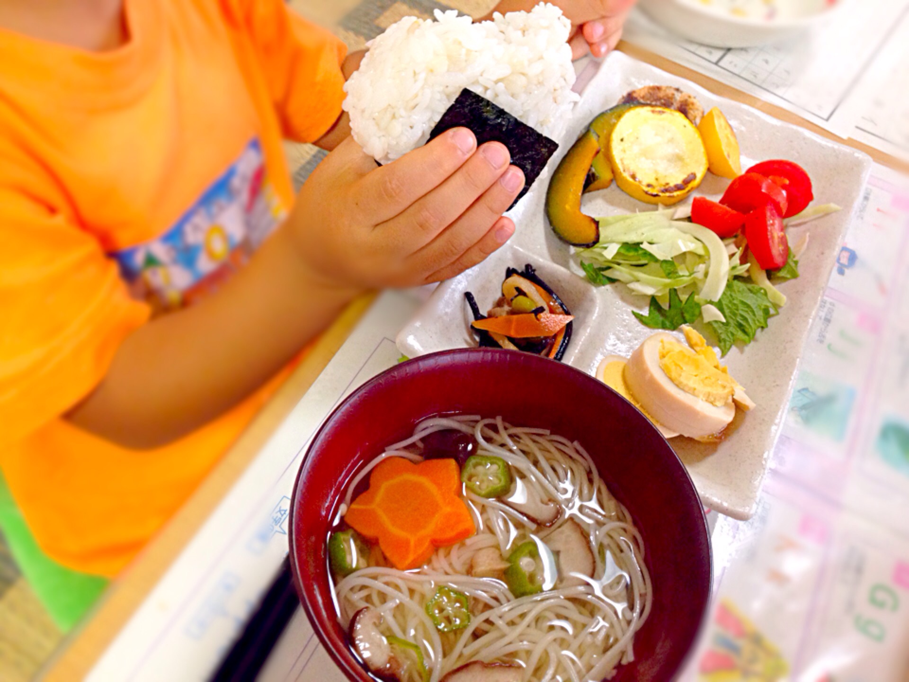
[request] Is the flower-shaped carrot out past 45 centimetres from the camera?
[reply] No.
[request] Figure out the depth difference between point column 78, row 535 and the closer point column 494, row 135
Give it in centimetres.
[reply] About 7.1 centimetres.
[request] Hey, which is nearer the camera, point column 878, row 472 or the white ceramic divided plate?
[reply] Point column 878, row 472.
